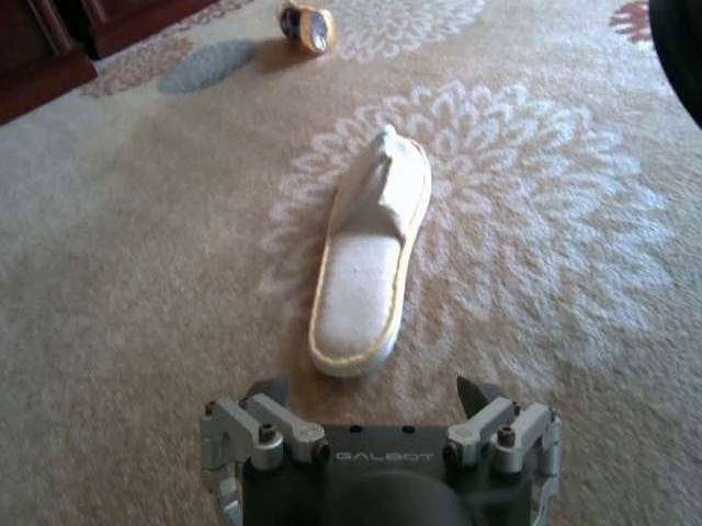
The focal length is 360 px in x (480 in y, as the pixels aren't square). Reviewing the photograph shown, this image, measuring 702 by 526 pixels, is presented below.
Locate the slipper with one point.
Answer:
[368, 270]

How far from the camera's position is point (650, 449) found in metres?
0.224

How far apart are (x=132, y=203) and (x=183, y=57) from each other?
54.4 centimetres

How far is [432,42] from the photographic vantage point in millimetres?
684

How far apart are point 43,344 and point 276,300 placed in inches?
10.27

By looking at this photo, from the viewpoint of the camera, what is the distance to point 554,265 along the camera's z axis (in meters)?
0.323

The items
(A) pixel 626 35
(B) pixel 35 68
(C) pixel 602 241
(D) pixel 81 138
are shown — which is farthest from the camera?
(B) pixel 35 68

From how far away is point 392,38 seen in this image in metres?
0.734

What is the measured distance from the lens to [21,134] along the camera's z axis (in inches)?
31.54

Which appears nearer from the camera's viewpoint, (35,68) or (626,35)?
(626,35)

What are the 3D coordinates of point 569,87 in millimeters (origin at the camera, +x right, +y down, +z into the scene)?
(302, -189, 499)

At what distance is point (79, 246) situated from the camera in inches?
19.19

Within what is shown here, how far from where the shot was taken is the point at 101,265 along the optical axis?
0.450 meters

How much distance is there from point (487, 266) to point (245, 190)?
33.0 centimetres

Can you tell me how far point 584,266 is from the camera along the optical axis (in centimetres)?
31.6

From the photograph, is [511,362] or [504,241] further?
[504,241]

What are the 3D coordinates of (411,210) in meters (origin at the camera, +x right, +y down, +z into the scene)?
(0.059, -0.044, 0.375)

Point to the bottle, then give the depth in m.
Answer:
[306, 25], 0.727 m

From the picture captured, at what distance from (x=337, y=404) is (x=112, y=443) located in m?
0.192
